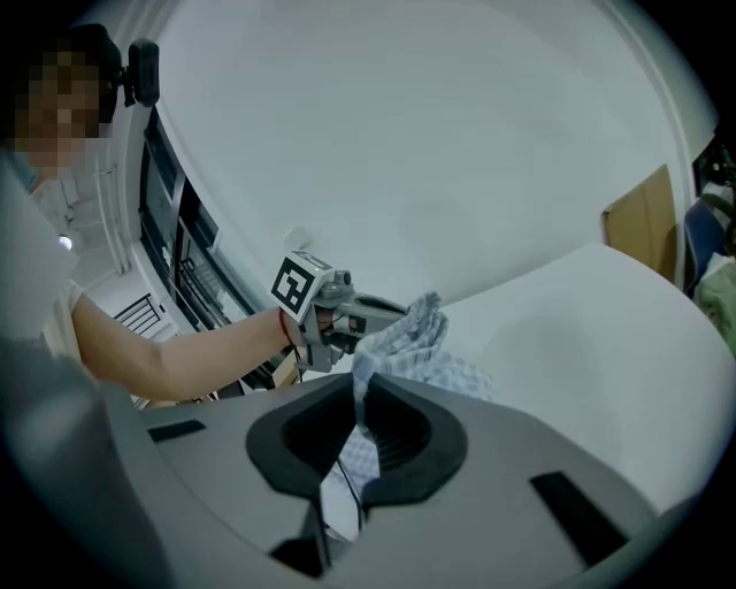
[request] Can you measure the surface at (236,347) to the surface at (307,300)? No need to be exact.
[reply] Looks like 15 cm.
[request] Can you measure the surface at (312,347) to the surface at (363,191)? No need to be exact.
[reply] Looks like 52 cm.
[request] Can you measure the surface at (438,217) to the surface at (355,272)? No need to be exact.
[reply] Looks like 36 cm.
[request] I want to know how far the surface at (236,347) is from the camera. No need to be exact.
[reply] The depth is 21 cm.
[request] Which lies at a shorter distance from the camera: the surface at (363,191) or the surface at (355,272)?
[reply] The surface at (363,191) sits closer.
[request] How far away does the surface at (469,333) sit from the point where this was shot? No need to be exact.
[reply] The depth is 36 cm.
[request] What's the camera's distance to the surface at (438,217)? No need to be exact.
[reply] Close to 50 cm.
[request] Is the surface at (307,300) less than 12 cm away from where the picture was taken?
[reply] No
